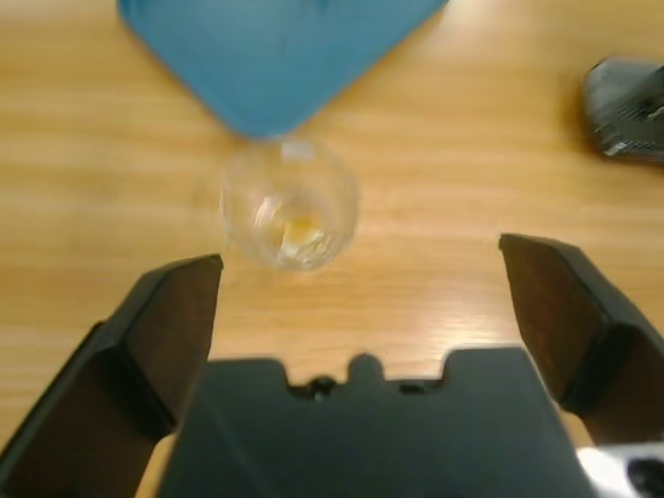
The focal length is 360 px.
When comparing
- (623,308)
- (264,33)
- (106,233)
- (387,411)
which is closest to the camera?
(387,411)

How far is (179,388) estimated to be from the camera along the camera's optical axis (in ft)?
0.29

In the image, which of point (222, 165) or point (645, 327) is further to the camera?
point (222, 165)

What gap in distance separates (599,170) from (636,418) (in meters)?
0.31

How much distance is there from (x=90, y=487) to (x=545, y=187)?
0.33 metres

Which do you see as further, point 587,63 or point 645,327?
point 587,63

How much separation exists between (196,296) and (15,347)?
240mm

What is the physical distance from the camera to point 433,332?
0.877 ft

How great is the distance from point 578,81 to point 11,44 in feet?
1.49

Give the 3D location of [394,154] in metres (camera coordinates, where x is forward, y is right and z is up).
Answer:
(0.290, 0.050, 0.075)

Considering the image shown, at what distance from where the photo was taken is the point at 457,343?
0.876 feet

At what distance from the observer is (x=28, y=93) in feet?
0.93

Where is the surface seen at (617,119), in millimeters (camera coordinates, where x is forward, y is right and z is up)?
(278, 225, 103)

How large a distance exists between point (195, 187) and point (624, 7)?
1.357ft

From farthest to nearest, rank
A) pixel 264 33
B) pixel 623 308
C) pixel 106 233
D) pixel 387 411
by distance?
pixel 264 33
pixel 106 233
pixel 623 308
pixel 387 411

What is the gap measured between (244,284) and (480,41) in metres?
0.28

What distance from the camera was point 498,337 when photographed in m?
0.27

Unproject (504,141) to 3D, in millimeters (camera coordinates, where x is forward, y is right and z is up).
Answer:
(297, 142, 89)

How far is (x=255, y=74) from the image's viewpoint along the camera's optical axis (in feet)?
0.96

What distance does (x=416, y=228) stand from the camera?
0.28 meters

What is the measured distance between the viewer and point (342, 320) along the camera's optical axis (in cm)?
26.6

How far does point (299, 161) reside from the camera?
0.28 m

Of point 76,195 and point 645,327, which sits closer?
point 645,327
